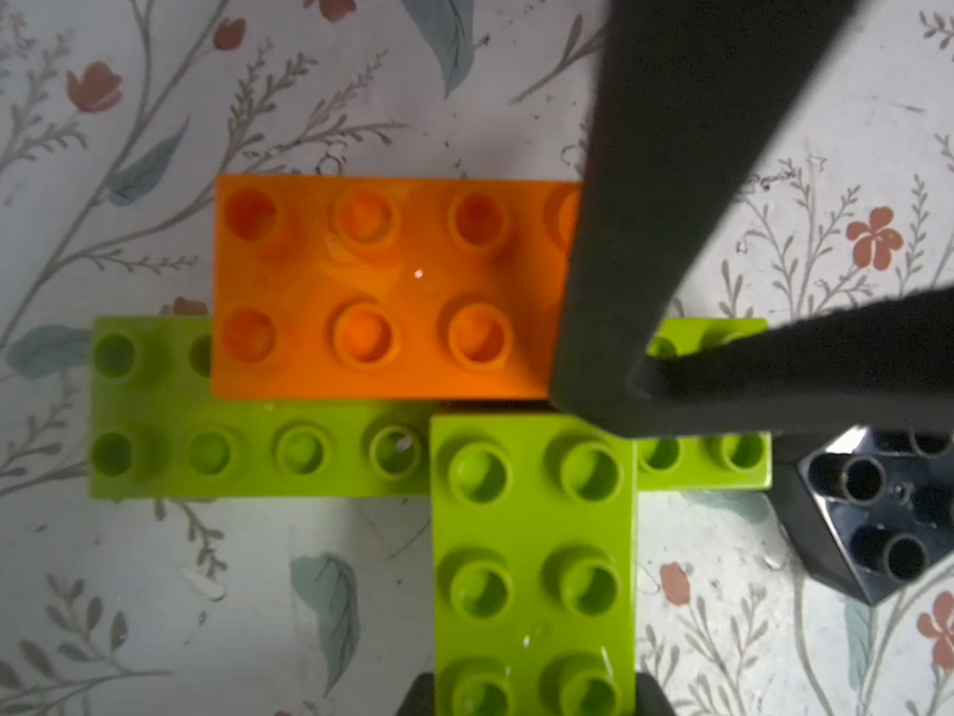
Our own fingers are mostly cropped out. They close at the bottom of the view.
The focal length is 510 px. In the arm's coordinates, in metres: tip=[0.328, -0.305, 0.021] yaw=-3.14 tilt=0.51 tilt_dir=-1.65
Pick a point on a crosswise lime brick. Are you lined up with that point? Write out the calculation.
Crosswise lime brick: at (533, 576)
Spot straight below the gripper: (543, 698)
Error right in the image: about -0.003 m
Error up in the image: about 0.026 m
Image right, in the arm's axes = (cos(yaw), sin(yaw)) = (cos(-3.14), sin(-3.14)) = (-1.000, -0.002)
Image up, in the arm's axes = (-sin(yaw), cos(yaw)) = (0.002, -1.000)
Move = error right * image right + error up * image up = -0.003 * (-1.000, -0.002) + 0.026 * (0.002, -1.000) = (0.003, -0.026) m
Goal = tip + move = (0.328, -0.305) + (0.003, -0.026) = (0.331, -0.331) m
Length of the move = sqrt(0.003^2 + (-0.026)^2) = 0.026 m
Lined up (within 0.02 m)? 0.026 >= 0.02, so no
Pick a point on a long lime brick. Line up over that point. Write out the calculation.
Long lime brick: at (260, 450)
Spot straight below the gripper: (543, 698)
Error right in the image: about -0.048 m
Error up in the image: about 0.043 m
Image right, in the arm's axes = (cos(yaw), sin(yaw)) = (cos(-3.14), sin(-3.14)) = (-1.000, -0.002)
Image up, in the arm's axes = (-sin(yaw), cos(yaw)) = (0.002, -1.000)
Move = error right * image right + error up * image up = -0.048 * (-1.000, -0.002) + 0.043 * (0.002, -1.000) = (0.048, -0.043) m
Goal = tip + move = (0.328, -0.305) + (0.048, -0.043) = (0.376, -0.348) m
Length of the move = sqrt(0.048^2 + (-0.043)^2) = 0.064 m
Lined up before the move (within 0.02 m)? 0.064 >= 0.02, so no
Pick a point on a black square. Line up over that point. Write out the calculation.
Black square: at (891, 503)
Spot straight below the gripper: (543, 698)
Error right in the image: about 0.067 m
Error up in the image: about 0.033 m
Image right, in the arm's axes = (cos(yaw), sin(yaw)) = (cos(-3.14), sin(-3.14)) = (-1.000, -0.002)
Image up, in the arm's axes = (-sin(yaw), cos(yaw)) = (0.002, -1.000)
Move = error right * image right + error up * image up = 0.067 * (-1.000, -0.002) + 0.033 * (0.002, -1.000) = (-0.067, -0.033) m
Goal = tip + move = (0.328, -0.305) + (-0.067, -0.033) = (0.261, -0.338) m
Length of the move = sqrt((-0.067)^2 + (-0.033)^2) = 0.075 m
Lined up before the move (within 0.02 m)? 0.075 >= 0.02, so no
